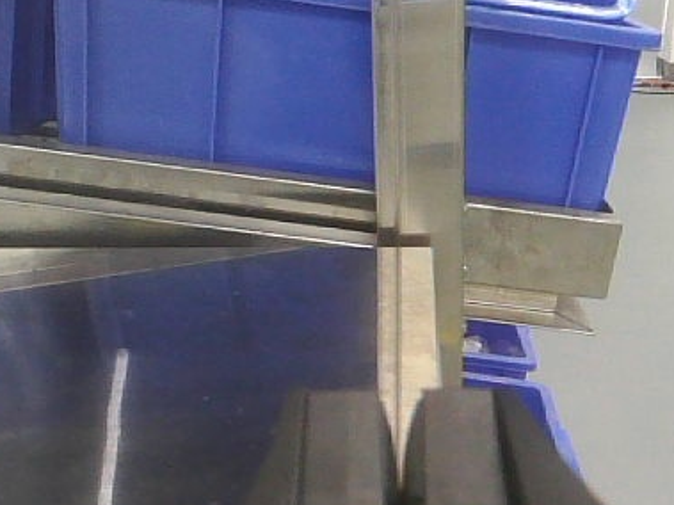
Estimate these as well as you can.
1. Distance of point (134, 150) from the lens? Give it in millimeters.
Approx. 720 mm.
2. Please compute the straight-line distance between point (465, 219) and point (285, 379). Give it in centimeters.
Approx. 23.6 cm.
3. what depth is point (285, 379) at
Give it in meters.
Approx. 0.468 m.
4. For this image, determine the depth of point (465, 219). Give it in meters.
Approx. 0.648 m.
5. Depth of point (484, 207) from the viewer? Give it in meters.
Approx. 0.685 m.
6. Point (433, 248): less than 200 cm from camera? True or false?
True.
